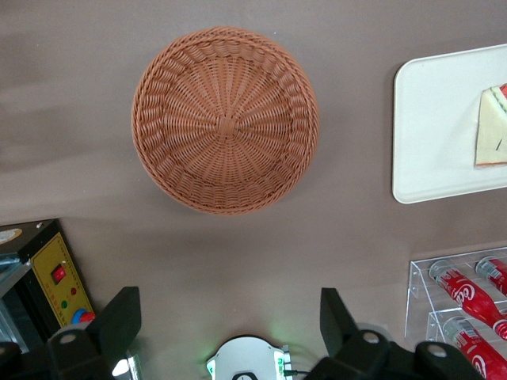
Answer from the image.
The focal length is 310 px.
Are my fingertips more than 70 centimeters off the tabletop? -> nope
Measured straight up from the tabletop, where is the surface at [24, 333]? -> about 13 centimeters
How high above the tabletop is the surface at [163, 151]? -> about 2 centimeters
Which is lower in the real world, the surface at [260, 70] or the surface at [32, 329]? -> the surface at [260, 70]
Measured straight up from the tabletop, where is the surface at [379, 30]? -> about 0 centimeters
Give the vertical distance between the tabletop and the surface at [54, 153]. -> about 0 centimeters
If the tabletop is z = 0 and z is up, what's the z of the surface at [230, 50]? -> about 3 centimeters
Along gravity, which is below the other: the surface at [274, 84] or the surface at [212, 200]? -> the surface at [274, 84]
